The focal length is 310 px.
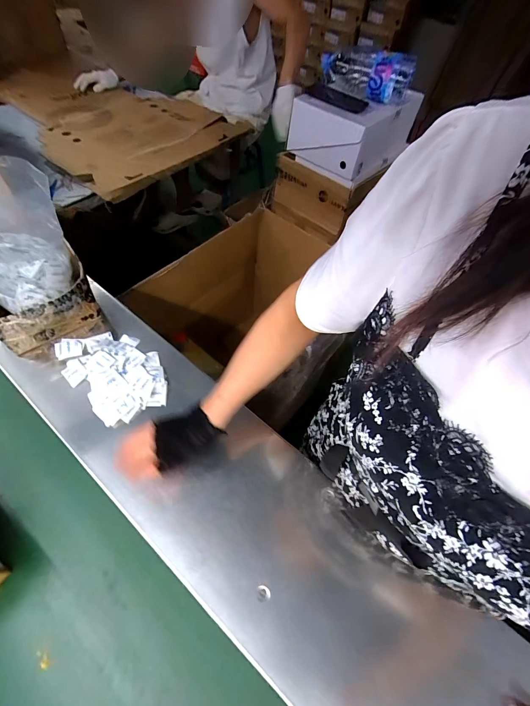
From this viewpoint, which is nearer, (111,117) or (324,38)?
(111,117)

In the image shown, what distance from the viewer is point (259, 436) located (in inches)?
26.63

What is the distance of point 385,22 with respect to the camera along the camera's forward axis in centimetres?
193.7

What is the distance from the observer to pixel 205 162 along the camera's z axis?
1159 millimetres

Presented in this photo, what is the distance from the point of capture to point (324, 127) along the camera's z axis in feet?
2.56

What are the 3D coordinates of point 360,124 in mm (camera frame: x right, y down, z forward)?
(229, -545, 744)

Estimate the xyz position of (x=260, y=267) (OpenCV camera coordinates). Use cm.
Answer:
(-1.6, -35.1, 127.6)

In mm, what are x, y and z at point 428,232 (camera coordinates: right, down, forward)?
(100, -74, 191)

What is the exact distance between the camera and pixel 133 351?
58.4cm

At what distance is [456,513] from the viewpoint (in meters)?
0.21

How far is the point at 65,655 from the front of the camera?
1.265 ft

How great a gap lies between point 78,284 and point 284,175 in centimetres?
71.9

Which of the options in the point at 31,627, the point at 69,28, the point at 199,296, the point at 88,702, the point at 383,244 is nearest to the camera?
the point at 383,244

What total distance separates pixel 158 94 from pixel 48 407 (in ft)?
4.14

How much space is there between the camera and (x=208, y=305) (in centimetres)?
122.2

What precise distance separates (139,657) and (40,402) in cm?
39.2

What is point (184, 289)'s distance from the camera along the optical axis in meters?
1.03

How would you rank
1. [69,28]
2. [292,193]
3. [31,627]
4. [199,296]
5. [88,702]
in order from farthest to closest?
[69,28] > [199,296] > [292,193] > [31,627] > [88,702]

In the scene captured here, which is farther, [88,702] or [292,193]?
[292,193]

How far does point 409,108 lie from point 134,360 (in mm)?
975

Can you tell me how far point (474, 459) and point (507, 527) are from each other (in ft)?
0.15

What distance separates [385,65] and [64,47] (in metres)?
1.59

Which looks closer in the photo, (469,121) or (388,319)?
(469,121)
